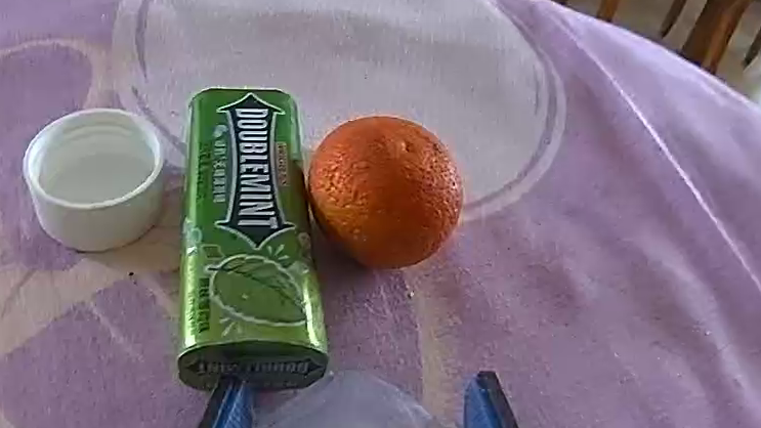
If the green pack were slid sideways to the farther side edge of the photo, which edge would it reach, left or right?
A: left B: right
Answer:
B
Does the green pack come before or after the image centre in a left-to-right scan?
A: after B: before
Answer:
B
